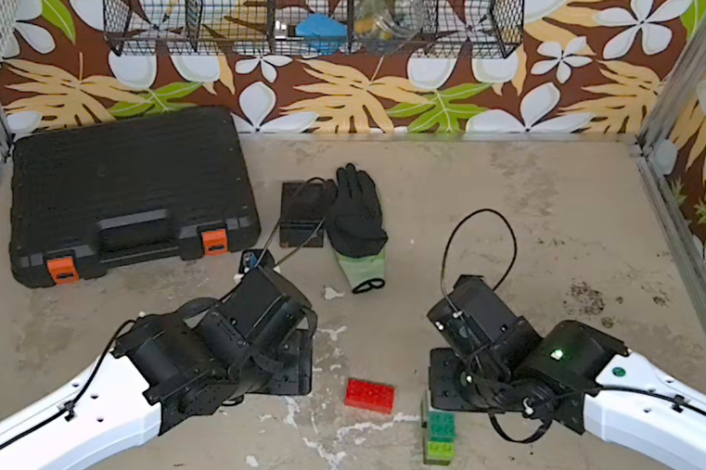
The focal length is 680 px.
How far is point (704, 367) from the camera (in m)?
0.955
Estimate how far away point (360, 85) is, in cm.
117.5
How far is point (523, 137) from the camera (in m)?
1.273
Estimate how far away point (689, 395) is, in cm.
51.3
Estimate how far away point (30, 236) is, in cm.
100.3
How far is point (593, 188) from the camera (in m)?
1.161
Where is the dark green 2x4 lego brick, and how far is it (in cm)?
(443, 425), 84.5 cm
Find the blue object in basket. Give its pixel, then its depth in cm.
(327, 35), 95.1 cm
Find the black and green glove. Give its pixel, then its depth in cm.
(356, 234), 107.9 cm
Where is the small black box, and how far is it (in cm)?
(303, 214), 106.1 cm
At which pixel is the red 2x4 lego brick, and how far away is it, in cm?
(358, 394), 90.8 cm
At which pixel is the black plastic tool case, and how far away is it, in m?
(140, 188), 1.085 m
